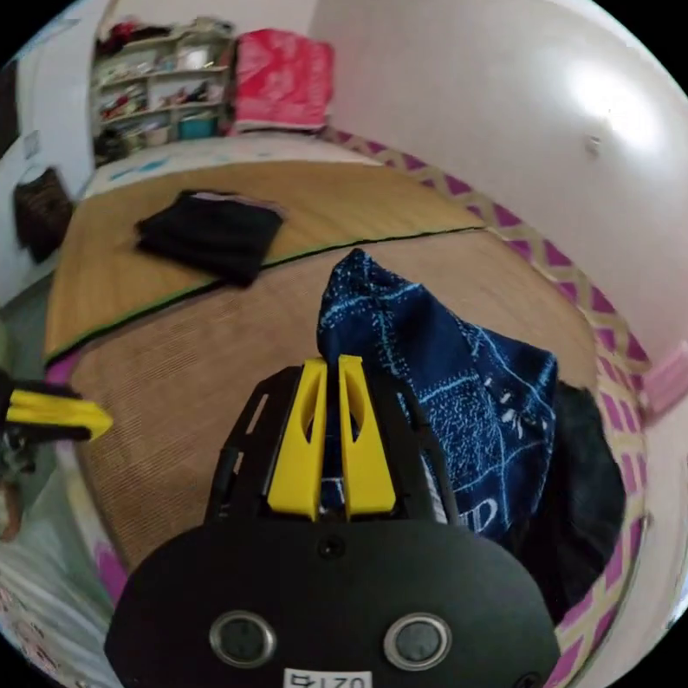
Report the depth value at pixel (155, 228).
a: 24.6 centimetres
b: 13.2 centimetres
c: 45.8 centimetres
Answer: c: 45.8 centimetres
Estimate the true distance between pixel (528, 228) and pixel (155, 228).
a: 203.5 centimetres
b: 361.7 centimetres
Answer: a: 203.5 centimetres
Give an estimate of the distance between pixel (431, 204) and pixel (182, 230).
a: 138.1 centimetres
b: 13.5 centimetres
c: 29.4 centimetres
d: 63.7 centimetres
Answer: a: 138.1 centimetres
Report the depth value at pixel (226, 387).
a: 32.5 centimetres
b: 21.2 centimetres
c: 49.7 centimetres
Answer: a: 32.5 centimetres
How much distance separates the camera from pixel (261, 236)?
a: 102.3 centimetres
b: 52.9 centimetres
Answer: b: 52.9 centimetres
